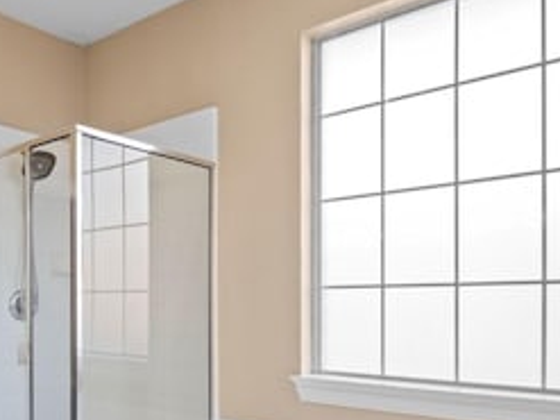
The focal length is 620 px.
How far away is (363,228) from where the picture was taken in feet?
8.16

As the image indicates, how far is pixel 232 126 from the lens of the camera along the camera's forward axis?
2.77 m

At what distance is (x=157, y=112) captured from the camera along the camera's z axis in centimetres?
307

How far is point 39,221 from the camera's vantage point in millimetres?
2468

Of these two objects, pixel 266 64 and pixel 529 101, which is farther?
pixel 266 64

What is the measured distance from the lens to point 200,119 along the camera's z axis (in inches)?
112

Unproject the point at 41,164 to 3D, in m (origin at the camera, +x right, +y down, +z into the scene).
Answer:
(-0.98, -0.18, 2.49)

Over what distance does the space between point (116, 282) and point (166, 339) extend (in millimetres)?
356

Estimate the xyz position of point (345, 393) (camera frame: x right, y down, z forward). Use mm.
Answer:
(235, 693, 2289)

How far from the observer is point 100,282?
7.85 ft

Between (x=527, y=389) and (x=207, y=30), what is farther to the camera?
(x=207, y=30)

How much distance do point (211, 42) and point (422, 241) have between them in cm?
132

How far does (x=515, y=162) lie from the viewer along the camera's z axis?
2197mm

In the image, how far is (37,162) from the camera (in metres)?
2.51

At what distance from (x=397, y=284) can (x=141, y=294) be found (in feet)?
3.44

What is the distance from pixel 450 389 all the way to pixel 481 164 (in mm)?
771

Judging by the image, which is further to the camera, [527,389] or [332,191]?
[332,191]

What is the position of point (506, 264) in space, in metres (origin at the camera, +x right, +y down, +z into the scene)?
(0.74, 0.20, 2.17)

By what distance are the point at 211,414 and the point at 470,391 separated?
1130mm

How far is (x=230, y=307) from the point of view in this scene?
8.76 feet

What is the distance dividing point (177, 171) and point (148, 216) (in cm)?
25
